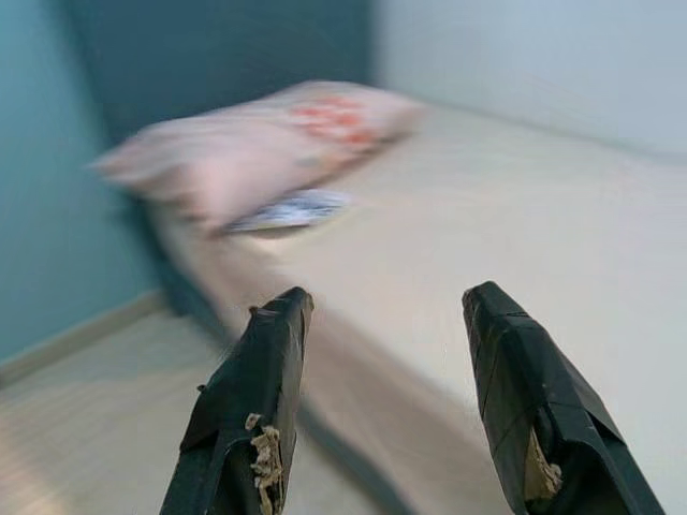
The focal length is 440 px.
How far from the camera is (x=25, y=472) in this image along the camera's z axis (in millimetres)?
901

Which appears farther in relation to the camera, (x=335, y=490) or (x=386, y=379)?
(x=335, y=490)

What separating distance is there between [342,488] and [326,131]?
27.93 inches

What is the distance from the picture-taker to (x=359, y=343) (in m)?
0.562

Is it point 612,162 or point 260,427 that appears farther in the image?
point 612,162

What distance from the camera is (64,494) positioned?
86.1 cm

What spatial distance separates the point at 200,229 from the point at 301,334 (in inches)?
28.44

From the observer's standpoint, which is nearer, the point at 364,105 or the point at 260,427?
the point at 260,427

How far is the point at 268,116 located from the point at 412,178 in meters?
0.317

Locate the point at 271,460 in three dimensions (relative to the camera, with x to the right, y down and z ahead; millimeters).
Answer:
(-11, 31, 65)

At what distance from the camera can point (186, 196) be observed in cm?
77.7

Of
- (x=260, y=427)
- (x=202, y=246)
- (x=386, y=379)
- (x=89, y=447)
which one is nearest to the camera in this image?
(x=260, y=427)

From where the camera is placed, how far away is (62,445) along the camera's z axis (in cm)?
94.7

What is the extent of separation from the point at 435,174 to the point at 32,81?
82.1cm

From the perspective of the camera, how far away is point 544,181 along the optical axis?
85.1 centimetres

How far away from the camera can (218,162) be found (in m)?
0.795

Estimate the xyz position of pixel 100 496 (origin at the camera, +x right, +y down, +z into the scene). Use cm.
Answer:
(-48.1, 48.1, 85.4)

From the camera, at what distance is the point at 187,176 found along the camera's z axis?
78.2 cm

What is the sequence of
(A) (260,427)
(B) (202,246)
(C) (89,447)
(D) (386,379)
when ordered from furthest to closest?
(C) (89,447) → (B) (202,246) → (D) (386,379) → (A) (260,427)

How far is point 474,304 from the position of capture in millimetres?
99

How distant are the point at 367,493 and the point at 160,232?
68.9 cm

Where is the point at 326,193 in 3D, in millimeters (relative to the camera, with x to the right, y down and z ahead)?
(-36, -116, 872)

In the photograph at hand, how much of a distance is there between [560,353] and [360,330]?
50.4 cm
